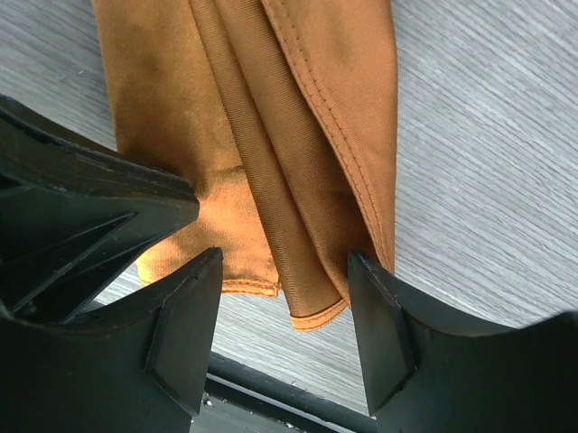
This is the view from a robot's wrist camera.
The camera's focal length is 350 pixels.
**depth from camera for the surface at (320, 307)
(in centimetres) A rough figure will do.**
16 cm

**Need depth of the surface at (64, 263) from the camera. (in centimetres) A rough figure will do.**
11 cm

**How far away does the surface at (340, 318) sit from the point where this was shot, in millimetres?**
205 mm

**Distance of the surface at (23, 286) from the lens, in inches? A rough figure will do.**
4 in

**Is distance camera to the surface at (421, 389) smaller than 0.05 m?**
no

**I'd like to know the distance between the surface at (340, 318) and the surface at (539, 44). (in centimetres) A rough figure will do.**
16 cm

